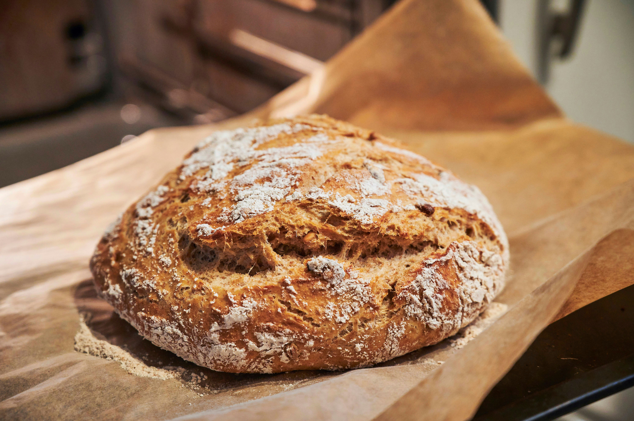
What's your best estimate of how long the round artisan loaf at pixel (303, 251) is? Use inches.
9.1 in
Work out how far the round artisan loaf at pixel (303, 251) is from the camera's viewpoint. Use inches.
14.5 in
